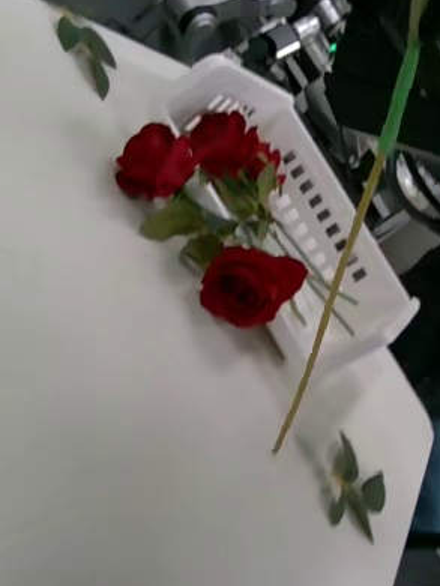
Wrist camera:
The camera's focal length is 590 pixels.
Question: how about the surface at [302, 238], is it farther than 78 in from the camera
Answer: no

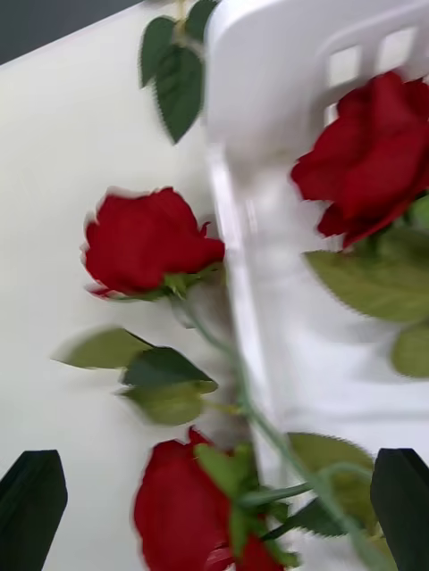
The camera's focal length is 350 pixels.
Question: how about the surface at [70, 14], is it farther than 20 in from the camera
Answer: no

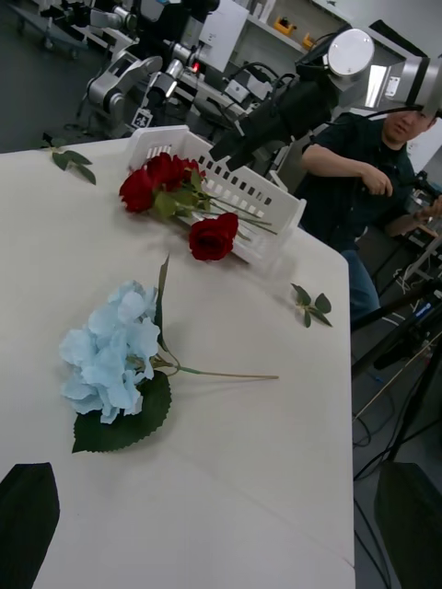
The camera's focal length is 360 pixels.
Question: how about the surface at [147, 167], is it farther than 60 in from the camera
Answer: no

